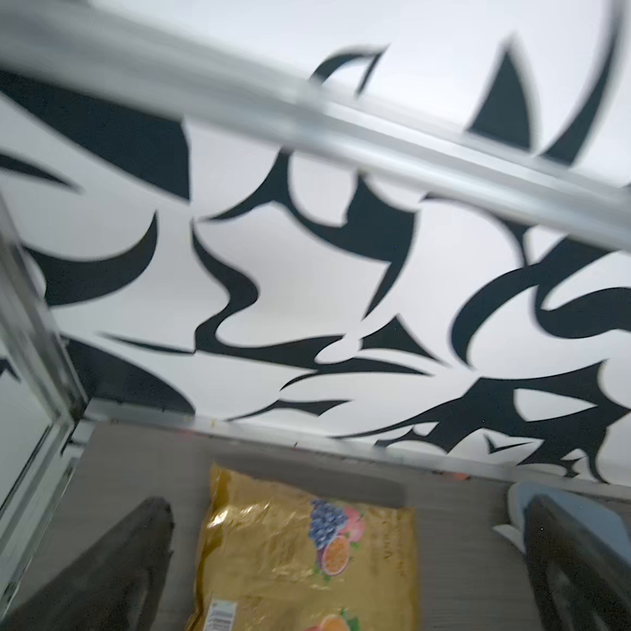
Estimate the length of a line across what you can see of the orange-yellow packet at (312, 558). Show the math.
Physical span ≈ 23.3 cm
Opposite edges: (197, 558), (416, 558)
Apparent span = 416 - 197 = 219 px
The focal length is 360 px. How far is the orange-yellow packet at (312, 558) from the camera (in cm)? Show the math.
Depth = focal length * physical span / apparent span = 360 * 23.3 / 219 = 38.3 cm
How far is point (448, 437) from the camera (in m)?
0.540
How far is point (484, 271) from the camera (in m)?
0.326
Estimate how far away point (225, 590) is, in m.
0.347
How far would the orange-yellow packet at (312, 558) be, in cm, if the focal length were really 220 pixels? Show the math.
Depth = focal length * physical span / apparent span = 220 * 23.3 / 219 = 23.4 cm
